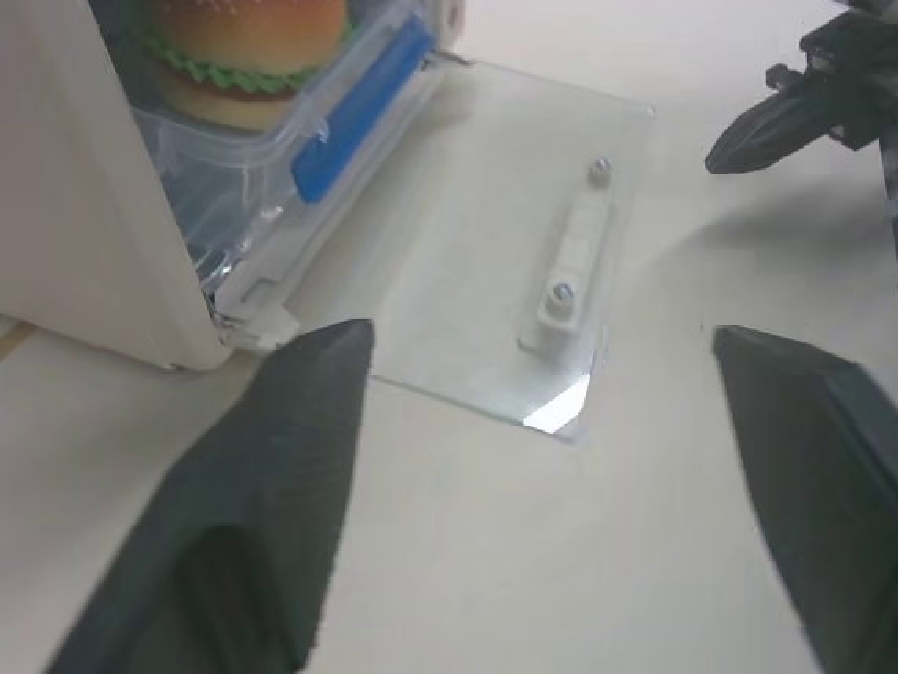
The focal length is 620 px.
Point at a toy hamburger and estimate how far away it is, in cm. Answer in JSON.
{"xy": [245, 18], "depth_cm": 22.9}
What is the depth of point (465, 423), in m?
0.254
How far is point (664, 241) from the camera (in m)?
0.326
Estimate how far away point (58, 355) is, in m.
0.260
